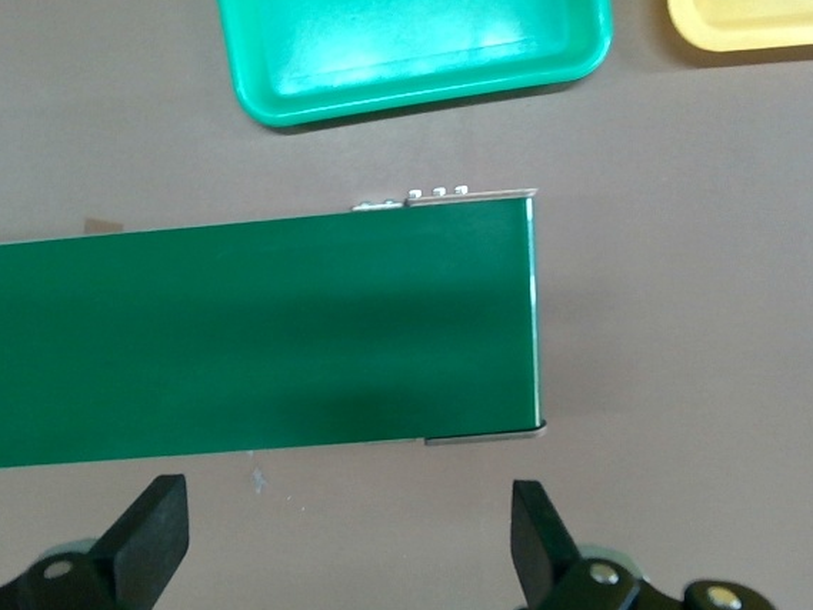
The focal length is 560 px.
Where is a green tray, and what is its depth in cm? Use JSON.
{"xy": [337, 32], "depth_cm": 38.3}
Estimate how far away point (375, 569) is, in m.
0.46
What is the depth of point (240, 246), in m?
0.34
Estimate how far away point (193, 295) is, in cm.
34.5
